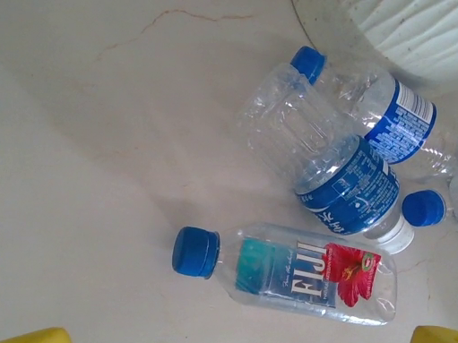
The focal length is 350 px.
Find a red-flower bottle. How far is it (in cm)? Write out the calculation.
Position in the image: (271, 266)
Edge pixels: (279, 308), (293, 229)
Apparent span = √((293 - 279)² + (308 - 229)²) = 80 px
Physical span ≈ 5.1 cm
Depth = focal length · physical span / apparent span = 350 · 5.1 / 80 = 22.3 cm
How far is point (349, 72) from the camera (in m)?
0.258
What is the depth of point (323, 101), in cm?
24.0
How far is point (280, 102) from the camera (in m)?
0.221
